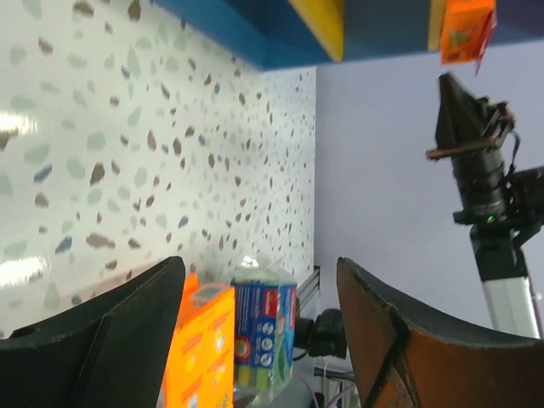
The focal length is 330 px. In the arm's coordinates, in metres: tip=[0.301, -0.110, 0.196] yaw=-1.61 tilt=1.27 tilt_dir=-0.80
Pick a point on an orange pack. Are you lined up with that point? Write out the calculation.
Orange pack: at (469, 19)
Where the gripper would land if lowered vertically: (8, 232)
Error right in the picture ~ 0.257 m
Error up in the picture ~ 0.199 m
Picture right, in the arm's axes = (cos(yaw), sin(yaw)) = (cos(-1.61), sin(-1.61)) = (-0.039, -0.999)
Picture up, in the arm's axes = (-sin(yaw), cos(yaw)) = (0.999, -0.039)
Move = error right * picture right + error up * picture up = 0.257 * (-0.039, -0.999) + 0.199 * (0.999, -0.039) = (0.189, -0.265) m
New position = tip + move = (0.301, -0.110) + (0.189, -0.265) = (0.490, -0.375) m
Length of the move = sqrt(0.189**2 + (-0.265)**2) = 0.325 m
Lined up (within 0.02 m)? 0.325 >= 0.02, so no
